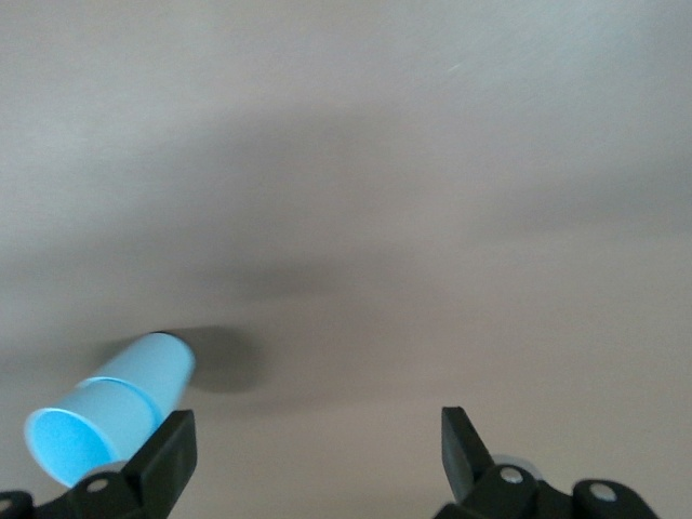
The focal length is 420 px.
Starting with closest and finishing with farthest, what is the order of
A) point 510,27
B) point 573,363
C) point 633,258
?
point 510,27, point 633,258, point 573,363

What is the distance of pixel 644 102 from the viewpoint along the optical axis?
289mm

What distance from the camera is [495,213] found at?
330 millimetres

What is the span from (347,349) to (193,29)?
0.291 m

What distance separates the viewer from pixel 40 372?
1.423ft

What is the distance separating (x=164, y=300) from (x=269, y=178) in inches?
6.20

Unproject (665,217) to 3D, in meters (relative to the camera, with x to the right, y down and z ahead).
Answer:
(0.243, -0.033, 0.318)

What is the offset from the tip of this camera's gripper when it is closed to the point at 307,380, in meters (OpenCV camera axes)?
(-0.030, 0.058, 0.251)

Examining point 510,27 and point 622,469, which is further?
point 622,469

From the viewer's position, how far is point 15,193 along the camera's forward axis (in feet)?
1.178

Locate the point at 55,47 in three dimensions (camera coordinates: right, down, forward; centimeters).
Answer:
(-22.1, -16.1, 31.2)

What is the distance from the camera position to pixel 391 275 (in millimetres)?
361

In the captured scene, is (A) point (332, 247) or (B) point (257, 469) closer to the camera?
(A) point (332, 247)

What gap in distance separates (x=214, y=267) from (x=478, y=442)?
30.2 centimetres

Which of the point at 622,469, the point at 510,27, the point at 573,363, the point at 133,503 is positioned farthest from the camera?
the point at 622,469

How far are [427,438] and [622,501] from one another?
1.190 ft

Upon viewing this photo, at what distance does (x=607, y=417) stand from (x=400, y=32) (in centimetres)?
39.0

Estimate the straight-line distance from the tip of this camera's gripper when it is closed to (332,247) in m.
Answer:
0.205

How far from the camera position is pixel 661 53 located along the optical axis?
0.277 m

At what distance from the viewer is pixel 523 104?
29.7cm

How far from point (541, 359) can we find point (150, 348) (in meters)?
0.351

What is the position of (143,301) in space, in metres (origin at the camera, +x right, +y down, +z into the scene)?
(-0.193, 0.037, 0.390)

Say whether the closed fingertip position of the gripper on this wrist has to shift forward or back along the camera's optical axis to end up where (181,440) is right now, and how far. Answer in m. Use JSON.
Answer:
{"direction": "back", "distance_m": 0.028}

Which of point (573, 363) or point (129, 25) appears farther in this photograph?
point (573, 363)

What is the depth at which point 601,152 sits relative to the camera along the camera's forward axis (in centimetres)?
30.5

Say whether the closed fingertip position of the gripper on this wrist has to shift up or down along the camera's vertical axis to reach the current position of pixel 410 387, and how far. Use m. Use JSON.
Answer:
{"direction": "down", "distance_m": 0.063}

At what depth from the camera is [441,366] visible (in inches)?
15.46
